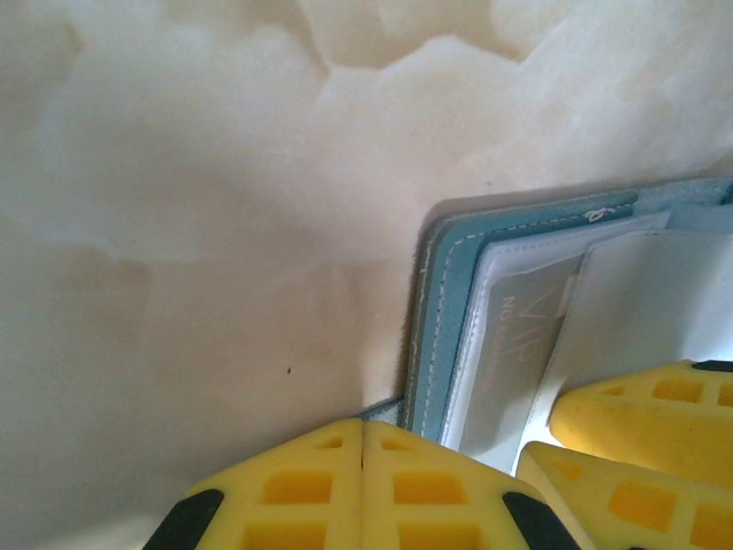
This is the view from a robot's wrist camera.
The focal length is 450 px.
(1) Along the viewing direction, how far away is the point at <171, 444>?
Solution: Estimated at 0.072m.
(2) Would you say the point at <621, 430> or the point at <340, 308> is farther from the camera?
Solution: The more distant is the point at <621, 430>.
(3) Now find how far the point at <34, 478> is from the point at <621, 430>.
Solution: I'd say 0.122m.
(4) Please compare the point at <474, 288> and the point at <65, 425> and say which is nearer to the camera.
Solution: The point at <65, 425>.
